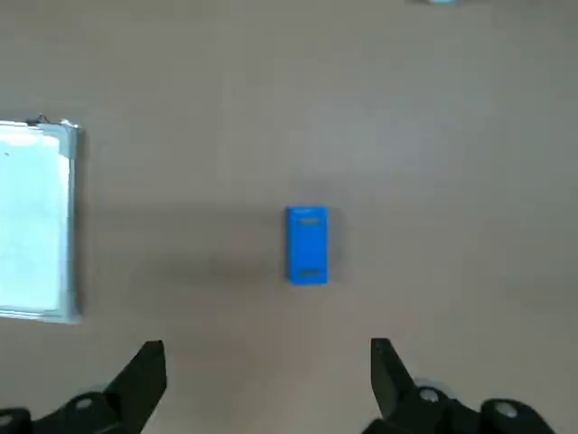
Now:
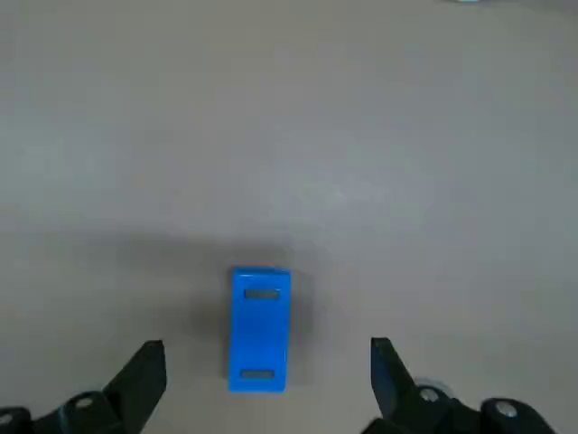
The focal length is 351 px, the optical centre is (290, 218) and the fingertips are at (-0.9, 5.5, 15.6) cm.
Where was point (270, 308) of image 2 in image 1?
[315, 231]
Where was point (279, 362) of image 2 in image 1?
[323, 265]
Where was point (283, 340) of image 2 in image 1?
[325, 251]
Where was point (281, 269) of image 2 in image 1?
[320, 206]
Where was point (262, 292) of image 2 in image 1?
[309, 221]
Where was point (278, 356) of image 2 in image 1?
[322, 261]
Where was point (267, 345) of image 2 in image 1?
[315, 256]
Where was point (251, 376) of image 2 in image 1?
[305, 274]
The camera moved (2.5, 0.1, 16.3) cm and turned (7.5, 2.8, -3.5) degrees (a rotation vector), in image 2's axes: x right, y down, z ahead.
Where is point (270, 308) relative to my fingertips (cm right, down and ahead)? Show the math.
Match in image 1: (315, 231)
Lens distortion: small
With the camera's turn undone = (315, 231) rotated by (-7.5, -2.8, 3.5) degrees = (296, 278)
Parallax in y = 278 - 308 = -30 px
Pixels from centre = 278 - 218 = 60 px
Depth = (focal length * move down - pixels from centre * move ahead) / parallax = (351 * 0.1 - 60 * 16.3) / (-30) = (35.1 - 978) / (-30) = -942.9 / (-30) = 31.4 cm
Right of the camera = (x - centre x) * depth / focal length = (270 - 290) * 31.4 / 351 = -1.8 cm
Down from the camera = (y - centre y) * depth / focal length = (308 - 218) * 31.4 / 351 = 8.1 cm
Offset = (right, down, depth) - fingertips = (-1.8, 8.1, 31.4) - (-0.9, 5.5, 15.6) = (-0.9, 2.6, 15.8) cm
Between the fingers? no
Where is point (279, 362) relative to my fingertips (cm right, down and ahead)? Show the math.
Match in image 1: (323, 265)
Lens distortion: small
With the camera's turn undone = (323, 265) rotated by (-7.5, -2.8, 3.5) degrees = (302, 314)
Parallax in y = 314 - 362 = -48 px
Pixels from centre = 314 - 218 = 96 px
Depth = (focal length * move down - pixels from centre * move ahead) / parallax = (351 * 0.1 - 96 * 16.3) / (-48) = (35.1 - 1564.8) / (-48) = -1529.7 / (-48) = 31.9 cm
Right of the camera = (x - centre x) * depth / focal length = (279 - 290) * 31.9 / 351 = -1.0 cm
Down from the camera = (y - centre y) * depth / focal length = (362 - 218) * 31.9 / 351 = 13.1 cm
Offset = (right, down, depth) - fingertips = (-1.0, 13.1, 31.9) - (-0.9, 5.5, 15.6) = (-0.1, 7.6, 16.3) cm
Between the fingers? no
